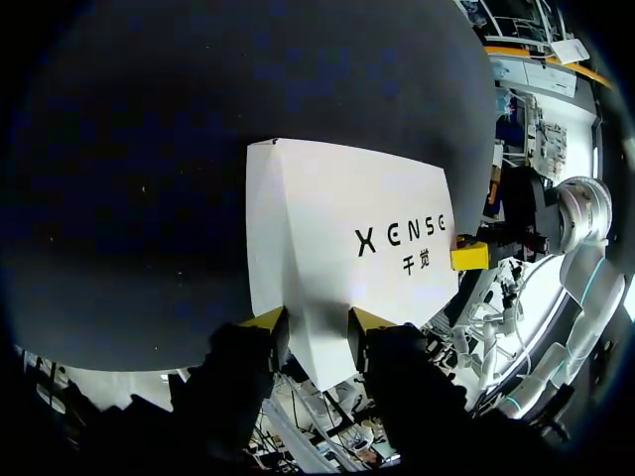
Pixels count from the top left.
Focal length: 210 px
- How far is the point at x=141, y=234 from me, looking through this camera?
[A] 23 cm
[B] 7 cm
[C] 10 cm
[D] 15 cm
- [C] 10 cm
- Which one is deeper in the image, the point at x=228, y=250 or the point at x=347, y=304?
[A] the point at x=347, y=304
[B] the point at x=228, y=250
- [B] the point at x=228, y=250
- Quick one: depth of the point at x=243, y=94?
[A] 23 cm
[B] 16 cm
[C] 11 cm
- [C] 11 cm
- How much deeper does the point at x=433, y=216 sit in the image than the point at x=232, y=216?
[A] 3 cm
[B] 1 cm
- [A] 3 cm
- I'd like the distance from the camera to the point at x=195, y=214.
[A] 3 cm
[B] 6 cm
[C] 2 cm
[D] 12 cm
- [D] 12 cm
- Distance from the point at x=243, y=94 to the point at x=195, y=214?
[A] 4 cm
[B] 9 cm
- [B] 9 cm
